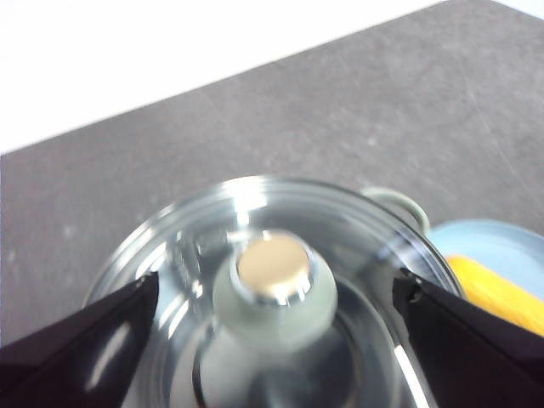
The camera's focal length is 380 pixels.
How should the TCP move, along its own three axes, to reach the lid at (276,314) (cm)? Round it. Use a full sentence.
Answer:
Measured from the fingertips in the gripper frame, the lid at (276,314) lies 0 cm left, 5 cm down and 5 cm forward.
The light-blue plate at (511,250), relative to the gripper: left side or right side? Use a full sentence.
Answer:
From the hand's current position, the light-blue plate at (511,250) is to the right.
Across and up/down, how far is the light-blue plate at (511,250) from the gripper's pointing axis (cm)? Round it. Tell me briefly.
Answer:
Move 25 cm right and 12 cm down.
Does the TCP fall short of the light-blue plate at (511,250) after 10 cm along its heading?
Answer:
Yes.
